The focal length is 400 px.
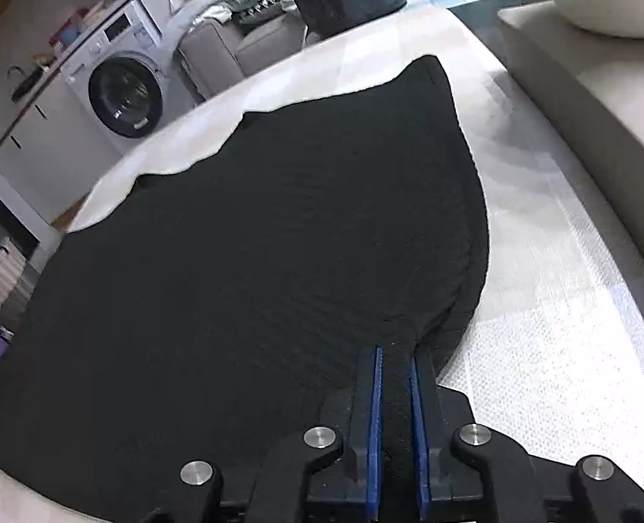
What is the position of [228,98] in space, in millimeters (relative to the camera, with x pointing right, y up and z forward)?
(-150, 246, 564)

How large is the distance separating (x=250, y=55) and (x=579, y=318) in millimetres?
1768

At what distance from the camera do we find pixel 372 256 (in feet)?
0.64

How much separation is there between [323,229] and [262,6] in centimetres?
173.1

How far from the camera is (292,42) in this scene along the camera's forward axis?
151.2 centimetres

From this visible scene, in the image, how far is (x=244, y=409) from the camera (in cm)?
17.9

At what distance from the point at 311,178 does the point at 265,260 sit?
0.07 metres

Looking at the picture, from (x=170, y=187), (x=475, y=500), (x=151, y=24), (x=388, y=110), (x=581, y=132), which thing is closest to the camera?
(x=475, y=500)

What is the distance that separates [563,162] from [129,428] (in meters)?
0.29

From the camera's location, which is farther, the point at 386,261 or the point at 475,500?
the point at 386,261

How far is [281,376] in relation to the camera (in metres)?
0.18

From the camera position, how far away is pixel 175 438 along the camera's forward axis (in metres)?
0.19

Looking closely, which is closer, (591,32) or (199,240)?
(591,32)

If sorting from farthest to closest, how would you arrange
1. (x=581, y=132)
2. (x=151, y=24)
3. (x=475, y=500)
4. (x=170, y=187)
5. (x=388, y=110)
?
(x=151, y=24) > (x=170, y=187) > (x=388, y=110) > (x=581, y=132) > (x=475, y=500)

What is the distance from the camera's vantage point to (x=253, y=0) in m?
1.51

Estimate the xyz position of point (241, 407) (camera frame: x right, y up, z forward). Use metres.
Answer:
(-0.040, -0.069, 0.180)

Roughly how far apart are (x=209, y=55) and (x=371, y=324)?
176.3cm

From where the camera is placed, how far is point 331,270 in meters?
0.21

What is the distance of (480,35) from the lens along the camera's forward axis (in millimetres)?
785

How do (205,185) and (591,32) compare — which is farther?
(205,185)

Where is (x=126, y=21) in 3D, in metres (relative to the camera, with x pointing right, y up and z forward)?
(-1.078, 1.225, 1.623)

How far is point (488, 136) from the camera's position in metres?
0.23
